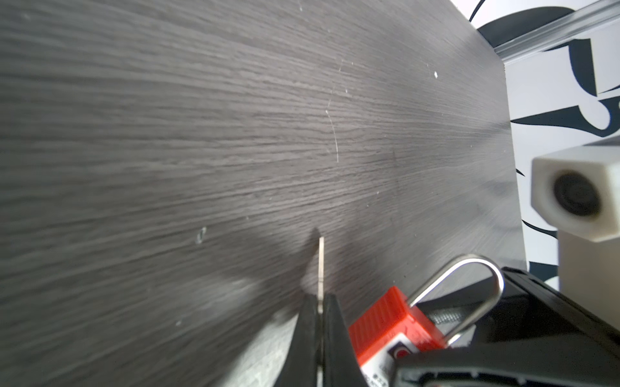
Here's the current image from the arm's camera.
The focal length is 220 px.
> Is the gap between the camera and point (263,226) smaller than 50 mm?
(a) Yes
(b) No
(b)
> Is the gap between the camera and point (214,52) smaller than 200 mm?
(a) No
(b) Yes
(b)
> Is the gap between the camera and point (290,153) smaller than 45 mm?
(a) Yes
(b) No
(b)
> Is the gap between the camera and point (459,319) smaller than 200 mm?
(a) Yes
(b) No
(a)
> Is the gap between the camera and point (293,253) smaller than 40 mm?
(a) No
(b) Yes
(a)
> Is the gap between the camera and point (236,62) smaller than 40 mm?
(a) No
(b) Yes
(a)
